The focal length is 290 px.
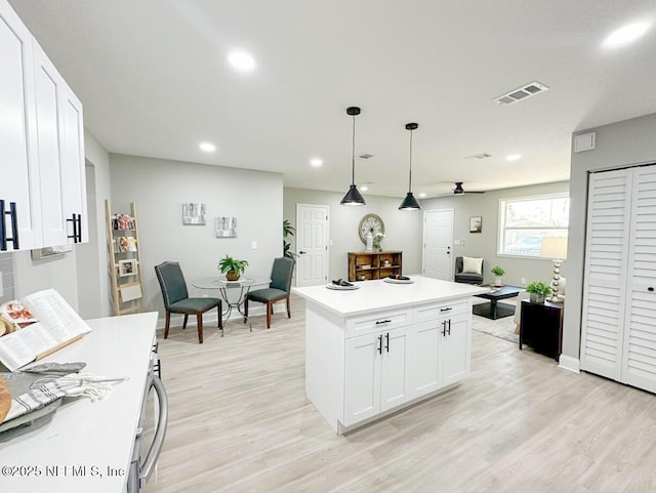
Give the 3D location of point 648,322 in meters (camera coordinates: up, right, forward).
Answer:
(-0.68, 2.89, 2.58)

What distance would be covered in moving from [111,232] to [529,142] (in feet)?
17.1

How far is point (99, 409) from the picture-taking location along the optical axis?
0.96 meters

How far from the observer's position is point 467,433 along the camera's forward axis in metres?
2.09

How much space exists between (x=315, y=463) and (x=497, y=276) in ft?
17.5

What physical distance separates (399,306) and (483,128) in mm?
2097

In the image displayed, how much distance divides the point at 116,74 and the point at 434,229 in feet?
26.1

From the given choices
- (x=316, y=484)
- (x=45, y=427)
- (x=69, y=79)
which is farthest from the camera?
(x=69, y=79)

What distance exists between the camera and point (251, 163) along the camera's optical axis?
4348mm

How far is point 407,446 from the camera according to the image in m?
1.96

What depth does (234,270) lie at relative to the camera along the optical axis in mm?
4059

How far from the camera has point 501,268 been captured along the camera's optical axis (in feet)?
22.0

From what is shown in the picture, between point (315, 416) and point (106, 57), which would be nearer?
point (106, 57)

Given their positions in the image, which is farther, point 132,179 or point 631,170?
point 132,179

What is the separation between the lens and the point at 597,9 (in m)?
1.35

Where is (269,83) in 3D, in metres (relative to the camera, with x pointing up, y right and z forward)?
(1.17, -0.42, 2.06)

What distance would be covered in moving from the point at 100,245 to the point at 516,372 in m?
4.85

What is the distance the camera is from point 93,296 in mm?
3279

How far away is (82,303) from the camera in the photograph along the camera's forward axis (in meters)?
3.16

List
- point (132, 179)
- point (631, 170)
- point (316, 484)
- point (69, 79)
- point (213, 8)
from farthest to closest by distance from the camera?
point (132, 179) > point (631, 170) > point (69, 79) > point (316, 484) > point (213, 8)

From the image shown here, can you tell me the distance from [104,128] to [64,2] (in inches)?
74.9

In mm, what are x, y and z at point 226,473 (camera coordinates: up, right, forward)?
(-1374, -619, 1737)

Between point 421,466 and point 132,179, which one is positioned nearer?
point 421,466
